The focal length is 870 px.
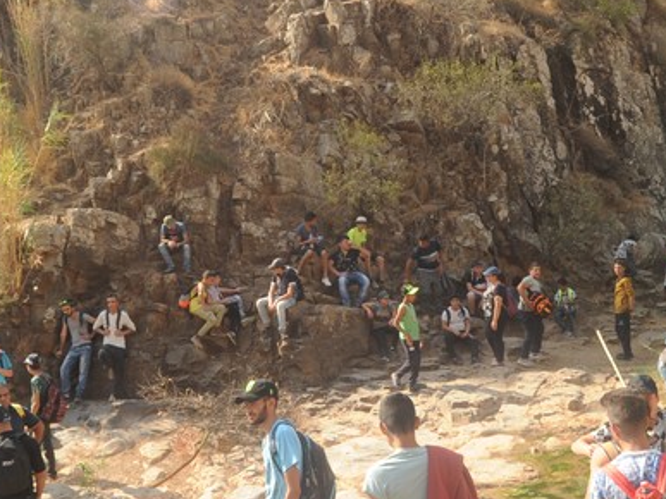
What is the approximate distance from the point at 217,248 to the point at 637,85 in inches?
388

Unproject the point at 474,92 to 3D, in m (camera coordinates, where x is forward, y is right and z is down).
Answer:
(14.84, 2.47, -2.75)

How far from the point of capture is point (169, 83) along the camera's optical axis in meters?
14.9

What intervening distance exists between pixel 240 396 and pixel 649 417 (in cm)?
212

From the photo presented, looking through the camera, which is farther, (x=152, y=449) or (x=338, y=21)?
(x=338, y=21)

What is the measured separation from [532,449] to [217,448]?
11.0ft

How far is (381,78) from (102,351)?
7001 mm

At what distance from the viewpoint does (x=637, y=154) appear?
17.1 metres

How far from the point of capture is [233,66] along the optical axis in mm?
15676

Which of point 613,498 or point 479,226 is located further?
point 479,226

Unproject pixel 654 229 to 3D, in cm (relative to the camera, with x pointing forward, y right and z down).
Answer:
(1584, 601, -37)

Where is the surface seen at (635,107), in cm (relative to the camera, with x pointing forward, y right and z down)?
(1744, 629, -294)

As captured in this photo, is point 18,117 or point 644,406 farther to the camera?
point 18,117

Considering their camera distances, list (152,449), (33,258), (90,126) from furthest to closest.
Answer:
(90,126) → (33,258) → (152,449)

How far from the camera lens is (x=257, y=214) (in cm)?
1360

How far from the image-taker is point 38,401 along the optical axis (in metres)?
8.15

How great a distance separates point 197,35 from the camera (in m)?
15.9

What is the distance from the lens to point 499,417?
953 centimetres

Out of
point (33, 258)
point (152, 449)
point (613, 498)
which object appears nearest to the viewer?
point (613, 498)

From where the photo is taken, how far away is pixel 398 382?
10.8 m

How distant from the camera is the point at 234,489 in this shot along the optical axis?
27.8ft

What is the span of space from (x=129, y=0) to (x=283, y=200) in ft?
18.3

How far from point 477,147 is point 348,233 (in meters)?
3.25
